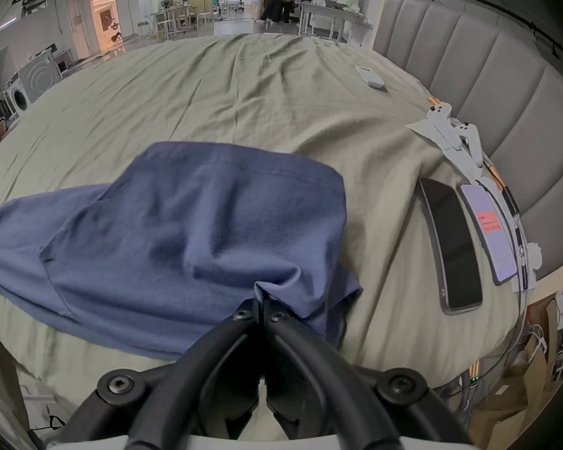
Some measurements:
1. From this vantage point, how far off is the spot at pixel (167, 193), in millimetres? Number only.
132
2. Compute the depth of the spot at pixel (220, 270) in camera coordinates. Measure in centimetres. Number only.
11.4
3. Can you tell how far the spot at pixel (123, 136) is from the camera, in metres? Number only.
0.201
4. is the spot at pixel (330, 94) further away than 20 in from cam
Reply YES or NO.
NO.
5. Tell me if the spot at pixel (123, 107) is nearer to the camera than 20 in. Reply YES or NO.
YES.
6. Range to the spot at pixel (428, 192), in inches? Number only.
8.1
